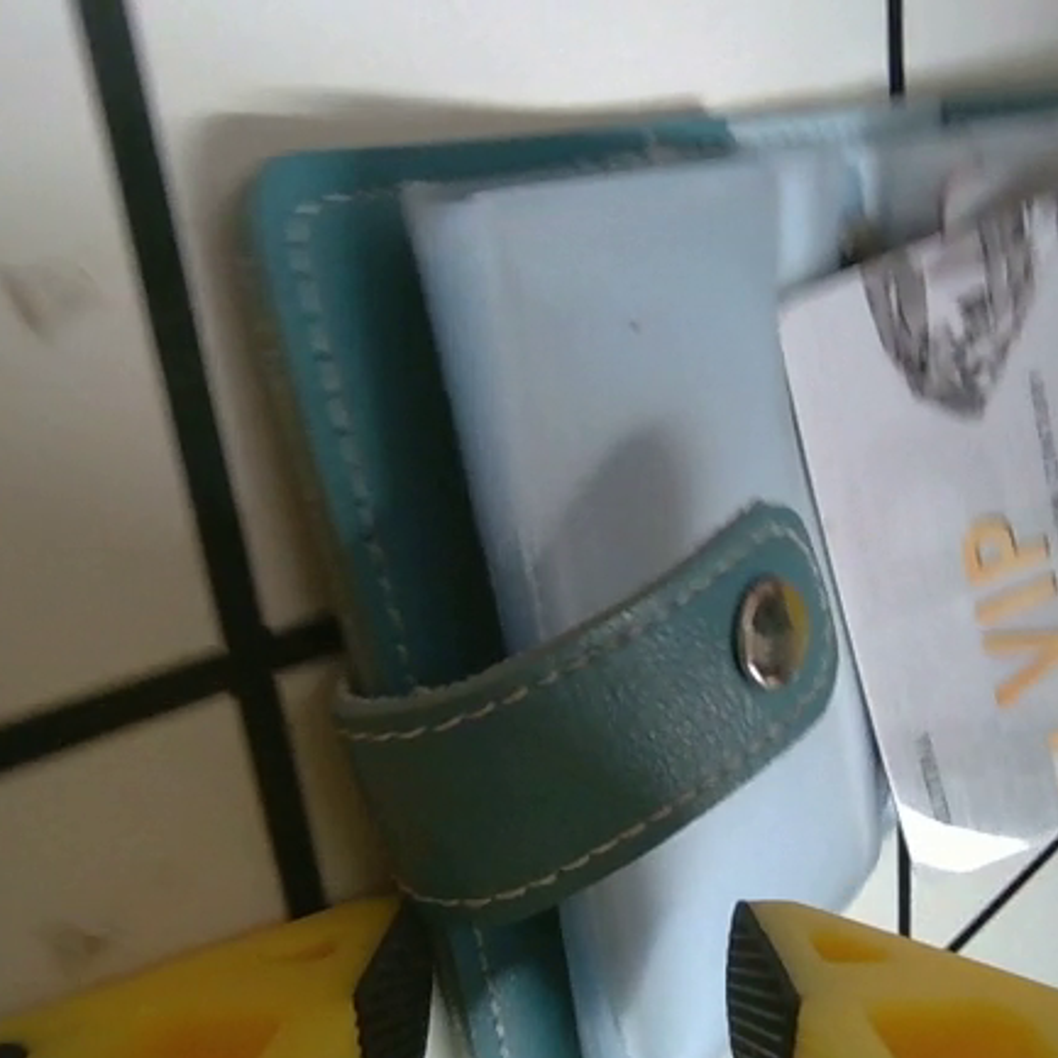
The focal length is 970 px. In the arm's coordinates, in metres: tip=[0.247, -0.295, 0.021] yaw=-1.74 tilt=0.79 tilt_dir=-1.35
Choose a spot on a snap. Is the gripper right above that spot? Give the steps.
Snap: at (773, 634)
Where the gripper would land: (579, 944)
Error right in the image ≈ 0.013 m
Error up in the image ≈ 0.032 m
Image right, in the arm's axes = (cos(yaw), sin(yaw)) = (cos(-1.74), sin(-1.74)) = (-0.168, -0.986)
Image up, in the arm's axes = (-sin(yaw), cos(yaw)) = (0.986, -0.168)
Move = error right * image right + error up * image up = 0.013 * (-0.168, -0.986) + 0.032 * (0.986, -0.168) = (0.029, -0.018) m
New position = tip + move = (0.247, -0.295) + (0.029, -0.018) = (0.276, -0.313) m
Distance to move = sqrt(0.029^2 + (-0.018)^2) = 0.034 m
Lined up (within 0.02 m)? 0.034 >= 0.02, so no
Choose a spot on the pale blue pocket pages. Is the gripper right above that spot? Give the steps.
Pale blue pocket pages: at (592, 416)
Where the gripper would land: (579, 944)
Error right in the image ≈ 0.001 m
Error up in the image ≈ 0.051 m
Image right, in the arm's axes = (cos(yaw), sin(yaw)) = (cos(-1.74), sin(-1.74)) = (-0.168, -0.986)
Image up, in the arm's axes = (-sin(yaw), cos(yaw)) = (0.986, -0.168)
Move = error right * image right + error up * image up = 0.001 * (-0.168, -0.986) + 0.051 * (0.986, -0.168) = (0.050, -0.010) m
New position = tip + move = (0.247, -0.295) + (0.050, -0.010) = (0.297, -0.305) m
Distance to move = sqrt(0.050^2 + (-0.010)^2) = 0.051 m
Lined up (within 0.02 m)? 0.051 >= 0.02, so no
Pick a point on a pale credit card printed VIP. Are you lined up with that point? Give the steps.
Pale credit card printed VIP: at (1010, 563)
Where the gripper would land: (579, 944)
Error right in the image ≈ 0.072 m
Error up in the image ≈ 0.032 m
Image right, in the arm's axes = (cos(yaw), sin(yaw)) = (cos(-1.74), sin(-1.74)) = (-0.168, -0.986)
Image up, in the arm's axes = (-sin(yaw), cos(yaw)) = (0.986, -0.168)
Move = error right * image right + error up * image up = 0.072 * (-0.168, -0.986) + 0.032 * (0.986, -0.168) = (0.019, -0.076) m
New position = tip + move = (0.247, -0.295) + (0.019, -0.076) = (0.266, -0.371) m
Distance to move = sqrt(0.019^2 + (-0.076)^2) = 0.078 m
Lined up (within 0.02 m)? 0.078 >= 0.02, so no
